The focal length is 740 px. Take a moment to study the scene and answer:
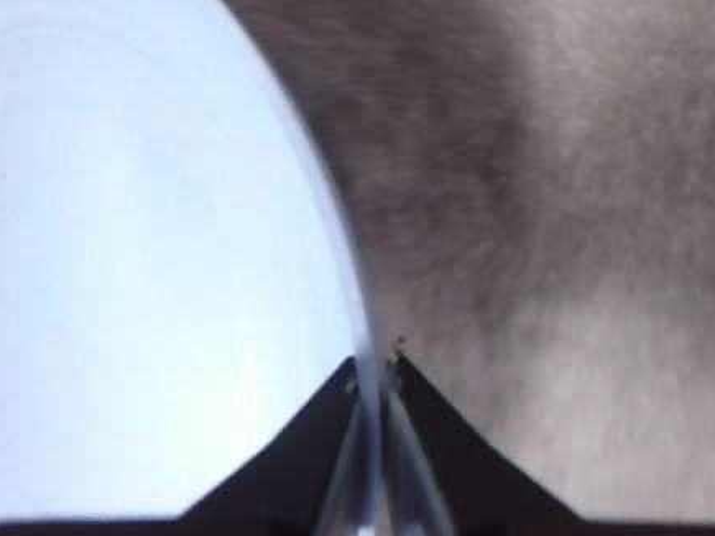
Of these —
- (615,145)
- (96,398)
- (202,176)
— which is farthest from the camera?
(96,398)

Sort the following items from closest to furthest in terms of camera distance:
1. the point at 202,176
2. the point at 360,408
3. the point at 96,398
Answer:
the point at 360,408
the point at 202,176
the point at 96,398

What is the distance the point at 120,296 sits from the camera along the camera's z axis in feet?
0.57

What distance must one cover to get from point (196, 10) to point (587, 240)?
0.295 feet

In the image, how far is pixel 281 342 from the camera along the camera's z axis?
0.515ft

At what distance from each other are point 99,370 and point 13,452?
0.04 metres

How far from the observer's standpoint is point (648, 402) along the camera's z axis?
14.3cm

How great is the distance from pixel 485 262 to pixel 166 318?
7.2cm

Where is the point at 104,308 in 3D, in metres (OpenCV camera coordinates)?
(-0.059, 0.009, 0.175)

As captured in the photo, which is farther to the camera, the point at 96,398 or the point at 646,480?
the point at 96,398

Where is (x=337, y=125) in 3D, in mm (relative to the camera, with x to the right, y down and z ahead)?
(-4, -31, 162)

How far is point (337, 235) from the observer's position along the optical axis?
154mm

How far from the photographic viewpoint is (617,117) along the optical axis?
135mm

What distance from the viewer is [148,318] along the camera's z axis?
0.17 m

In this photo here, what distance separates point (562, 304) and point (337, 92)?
66 millimetres

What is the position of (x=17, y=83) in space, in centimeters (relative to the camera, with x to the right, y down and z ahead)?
(-7.7, -4.2, 16.9)

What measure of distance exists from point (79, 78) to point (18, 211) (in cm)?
3.8

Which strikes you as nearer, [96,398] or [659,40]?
[659,40]

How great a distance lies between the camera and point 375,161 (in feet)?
0.52

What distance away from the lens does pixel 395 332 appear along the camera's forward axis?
0.17m

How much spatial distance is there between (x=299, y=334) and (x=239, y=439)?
0.096 ft

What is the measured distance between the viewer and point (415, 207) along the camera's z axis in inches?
6.20
